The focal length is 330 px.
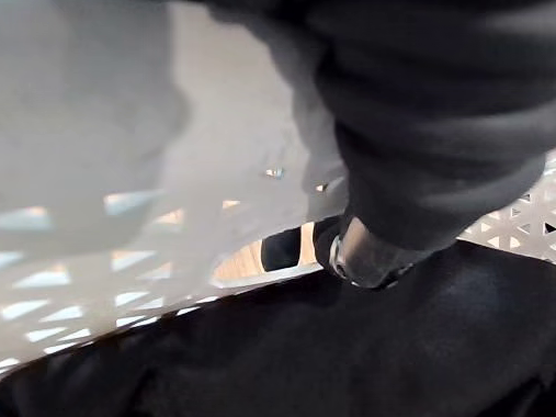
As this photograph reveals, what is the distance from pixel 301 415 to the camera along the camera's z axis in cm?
11.8

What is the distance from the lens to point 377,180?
65 mm

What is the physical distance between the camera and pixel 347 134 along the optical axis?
2.45 inches

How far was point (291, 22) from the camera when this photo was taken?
52 millimetres

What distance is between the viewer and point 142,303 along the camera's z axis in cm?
11.7

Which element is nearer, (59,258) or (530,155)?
(530,155)

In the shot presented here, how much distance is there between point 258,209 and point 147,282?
0.156ft

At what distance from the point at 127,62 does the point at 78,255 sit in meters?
0.054

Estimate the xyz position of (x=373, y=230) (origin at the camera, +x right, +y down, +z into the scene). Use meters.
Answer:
(0.023, 0.005, 0.078)

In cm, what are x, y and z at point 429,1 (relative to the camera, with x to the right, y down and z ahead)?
(1.8, -2.5, 4.0)

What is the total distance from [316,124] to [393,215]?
0.025 metres

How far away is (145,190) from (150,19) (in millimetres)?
33

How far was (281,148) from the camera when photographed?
7.1 cm

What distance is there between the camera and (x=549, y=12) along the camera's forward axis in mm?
39

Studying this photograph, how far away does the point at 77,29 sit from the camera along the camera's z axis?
0.044m

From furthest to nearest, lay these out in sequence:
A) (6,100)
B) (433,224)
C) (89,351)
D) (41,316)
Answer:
(89,351)
(41,316)
(433,224)
(6,100)

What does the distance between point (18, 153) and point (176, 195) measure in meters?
0.028

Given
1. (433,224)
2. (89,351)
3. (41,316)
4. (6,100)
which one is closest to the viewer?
(6,100)

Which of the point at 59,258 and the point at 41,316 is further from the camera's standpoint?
the point at 41,316

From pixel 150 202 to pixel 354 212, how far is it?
0.047 m

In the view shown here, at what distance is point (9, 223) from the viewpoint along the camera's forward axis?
6.1 centimetres

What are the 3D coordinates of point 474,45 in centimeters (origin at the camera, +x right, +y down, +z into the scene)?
(2.4, -2.0, 4.2)

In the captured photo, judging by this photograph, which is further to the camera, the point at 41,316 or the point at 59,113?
the point at 41,316
